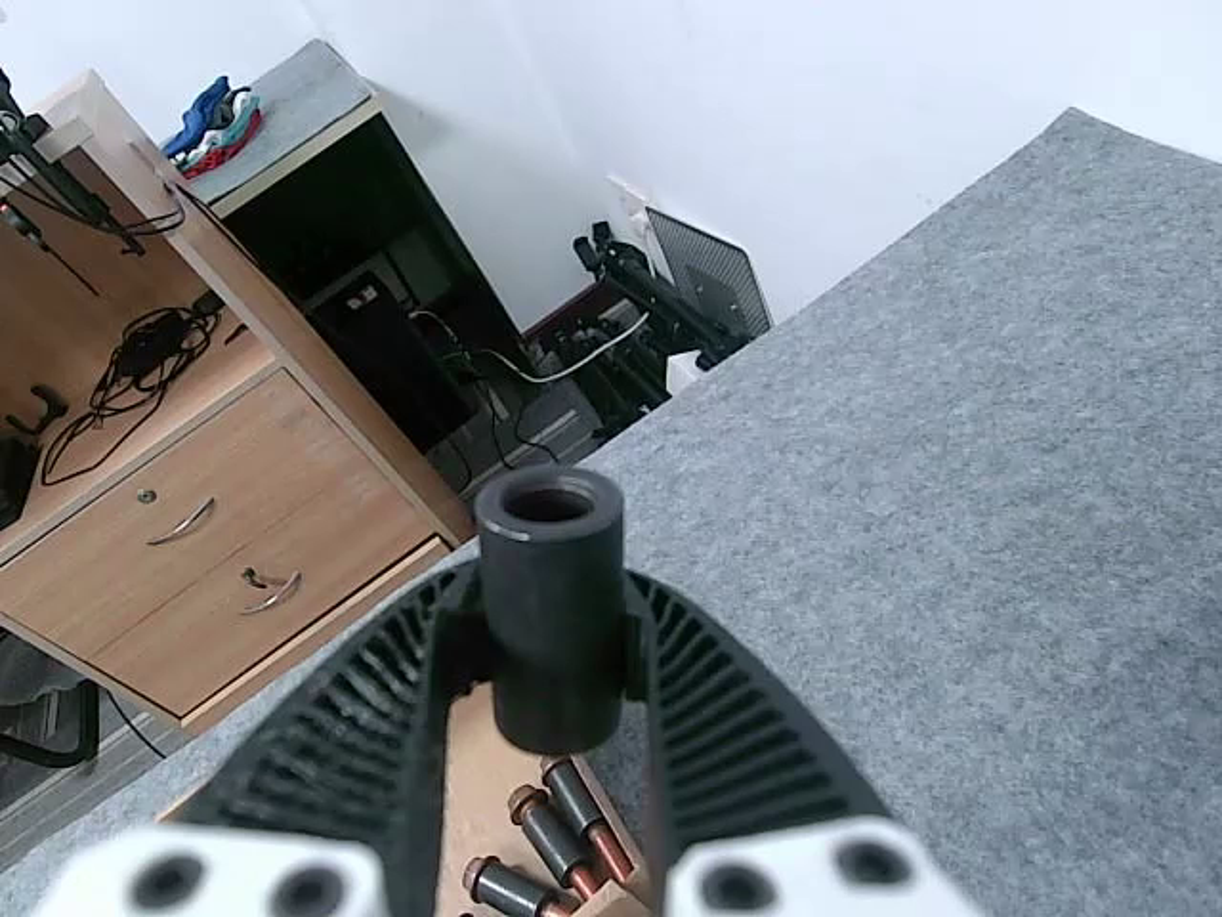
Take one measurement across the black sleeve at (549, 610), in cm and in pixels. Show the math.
Real size ≈ 2.0 cm
Edges: (483, 618), (625, 602)
Size in the image = √((625 - 483)² + (618 - 602)²) = 143 px
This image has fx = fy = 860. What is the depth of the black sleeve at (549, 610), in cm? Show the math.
Distance = focal length · real size / size in the image = 860 · 2.0 / 143 = 12.0 cm
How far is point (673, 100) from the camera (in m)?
0.99
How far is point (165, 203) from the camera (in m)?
1.07
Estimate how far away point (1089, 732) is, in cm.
32.0
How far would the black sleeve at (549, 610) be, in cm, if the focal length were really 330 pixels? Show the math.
Distance = focal length · real size / size in the image = 330 · 2.0 / 143 = 4.6 cm
